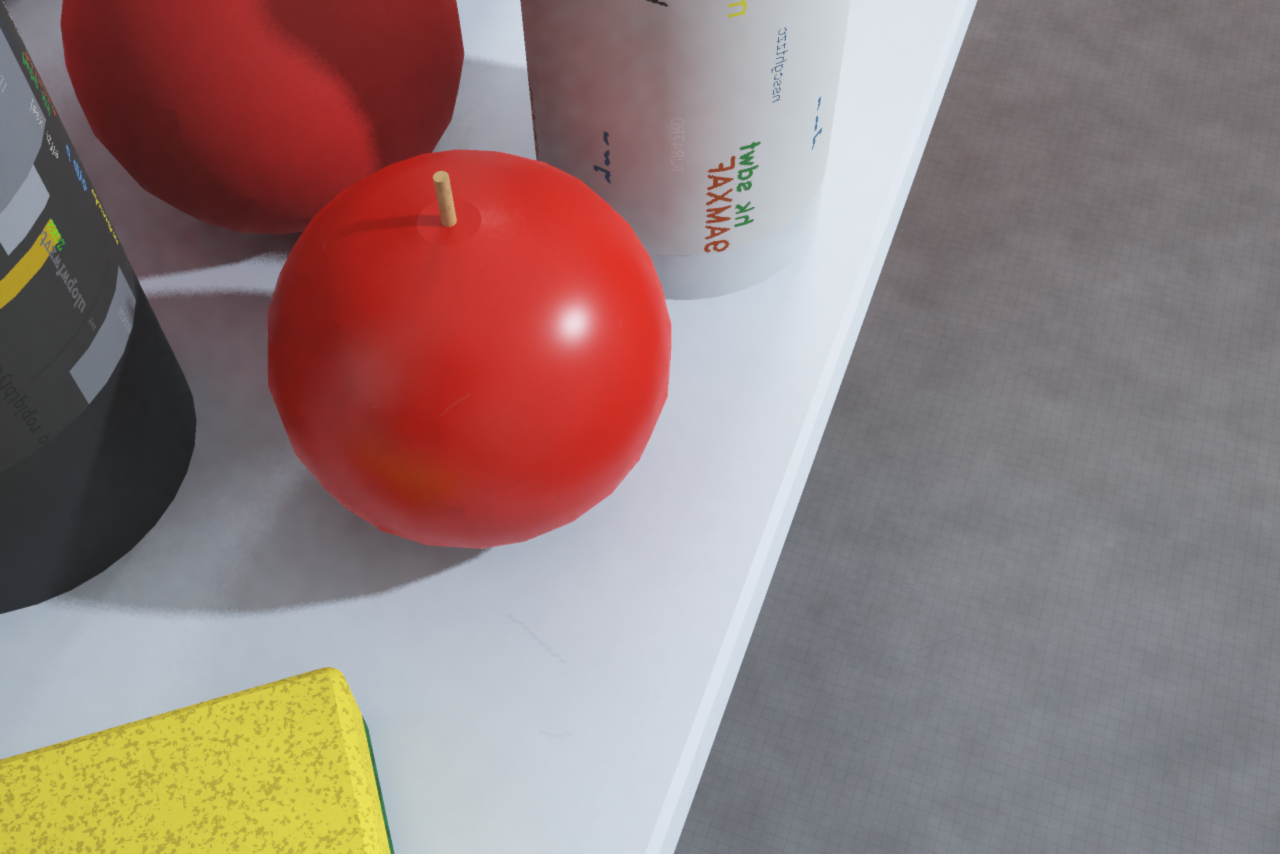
**Is point (1054, 368) nearer to the point the photo was taken from than point (18, 506)?**
no

**Identify whichever of point (173, 809) and point (791, 662) lies farther from the camera.**
point (791, 662)

**So how far is point (1054, 368) from point (791, 662)?**
roughly 42.7 cm

**Is it the case that point (553, 457) is closer to the camera than point (1038, 833)?**
yes

**From this vantage point, how far off is point (840, 122)?**
roughly 33.0 cm

